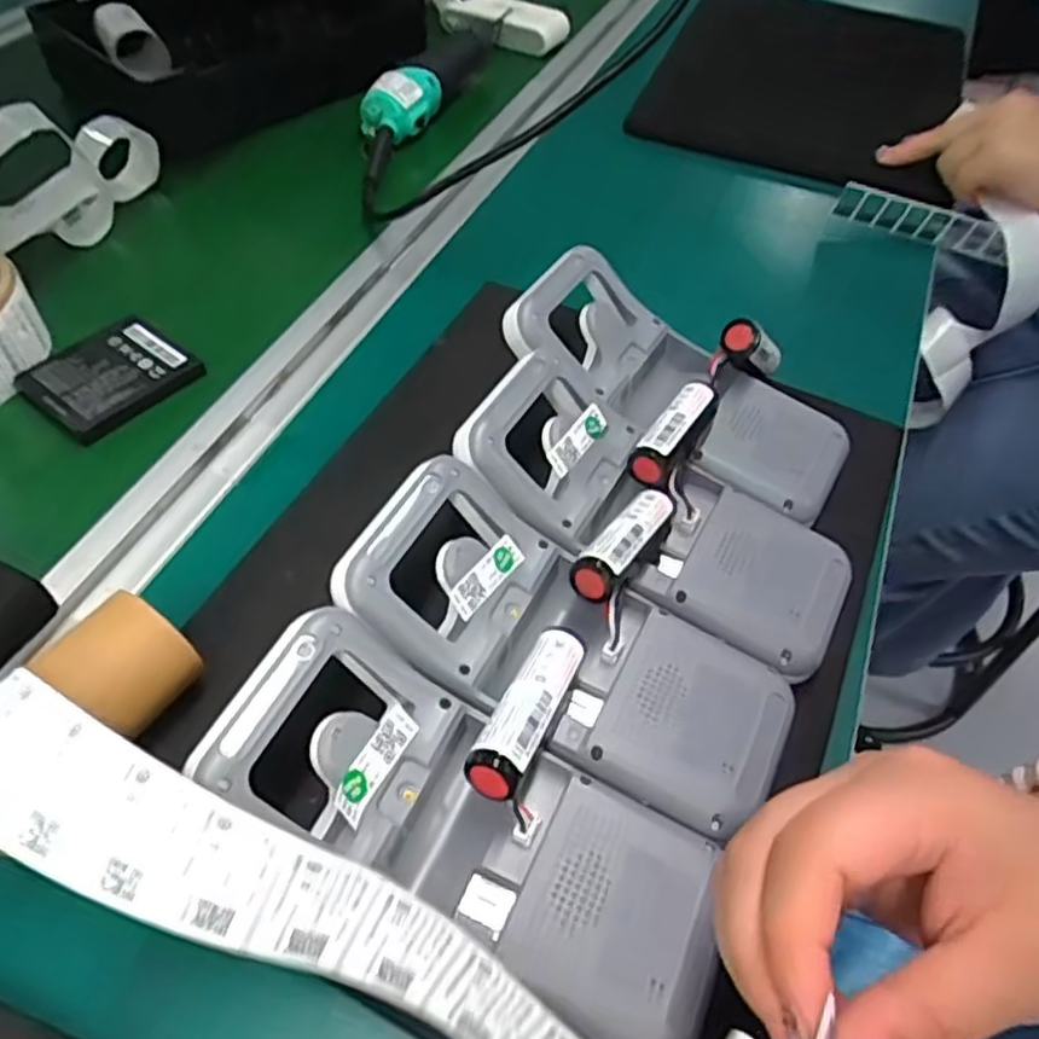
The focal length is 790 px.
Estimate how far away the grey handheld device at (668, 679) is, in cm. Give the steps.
Edges: (367, 526), (766, 792)
Actual size ~ 17.9 cm
Size in pixels = sqrt((766 - 367)**2 + (792 - 526)**2) = 480 px
Distance from the camera = focal length * actual size / size in pixels = 790 * 17.9 / 480 = 29.5 cm
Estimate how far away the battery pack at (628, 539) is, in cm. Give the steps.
Edges: (671, 499), (578, 595)
Actual size ~ 5.3 cm
Size in pixels = sqrt((671 - 578)**2 + (595 - 499)**2) = 134 px
Distance from the camera = focal length * actual size / size in pixels = 790 * 5.3 / 134 = 31.2 cm
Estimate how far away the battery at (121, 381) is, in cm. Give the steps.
Edges: (14, 384), (205, 369)
Actual size ~ 10.2 cm
Size in pixels = sqrt((205 - 14)**2 + (384 - 369)**2) = 192 px
Distance from the camera = focal length * actual size / size in pixels = 790 * 10.2 / 192 = 42.0 cm
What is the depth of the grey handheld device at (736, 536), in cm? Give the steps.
Edges: (479, 405), (832, 637)
Actual size ~ 17.9 cm
Size in pixels = sqrt((832 - 479)**2 + (637 - 405)**2) = 422 px
Distance from the camera = focal length * actual size / size in pixels = 790 * 17.9 / 422 = 33.5 cm
